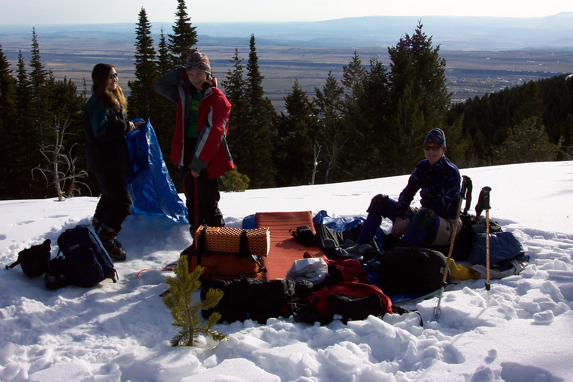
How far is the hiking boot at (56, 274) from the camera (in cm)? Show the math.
Opposite edges: (58, 256), (57, 288)
True size: about 27.2 cm
Apparent size = sqrt((58 - 57)^2 + (288 - 256)^2) = 32 px
Focal length: about 410 px
Distance = focal length * true size / apparent size = 410 * 27.2 / 32 = 348.5 cm
